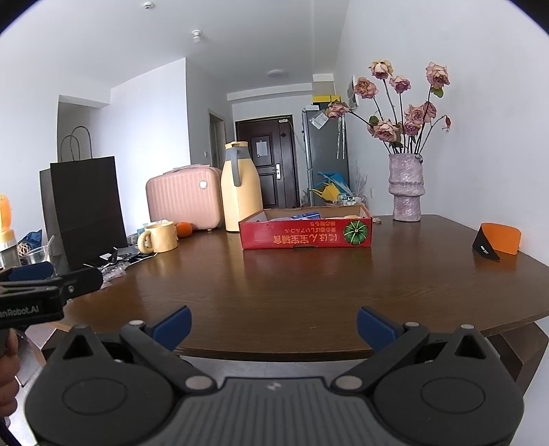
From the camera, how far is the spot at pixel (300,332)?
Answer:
From the lens, the spot at pixel (300,332) is about 29.4 cm away.
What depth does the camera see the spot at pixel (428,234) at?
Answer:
The z-distance from the camera to the spot at pixel (428,234) is 63.8 cm.
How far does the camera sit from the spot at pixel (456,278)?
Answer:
The distance from the camera to the spot at pixel (456,278) is 36.6 cm.
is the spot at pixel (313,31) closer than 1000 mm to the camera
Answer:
no
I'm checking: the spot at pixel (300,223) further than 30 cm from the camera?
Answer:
yes
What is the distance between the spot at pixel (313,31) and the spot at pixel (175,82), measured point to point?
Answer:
The distance of the spot at pixel (313,31) from the spot at pixel (175,82) is about 185.5 cm.
